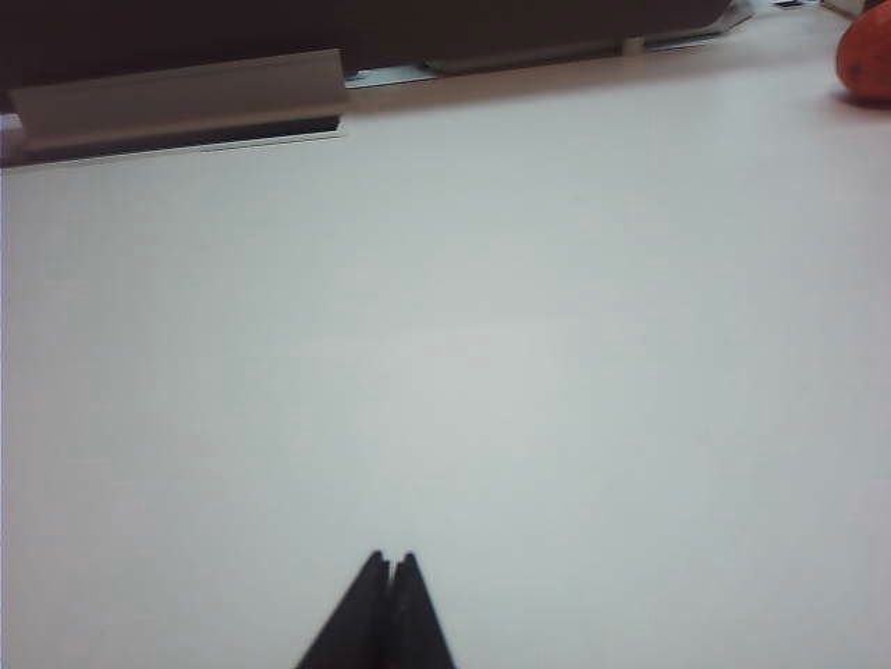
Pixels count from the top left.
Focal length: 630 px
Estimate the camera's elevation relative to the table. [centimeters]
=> approximately 20.7 cm
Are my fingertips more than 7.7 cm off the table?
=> yes
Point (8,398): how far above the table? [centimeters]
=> approximately 0.0 cm
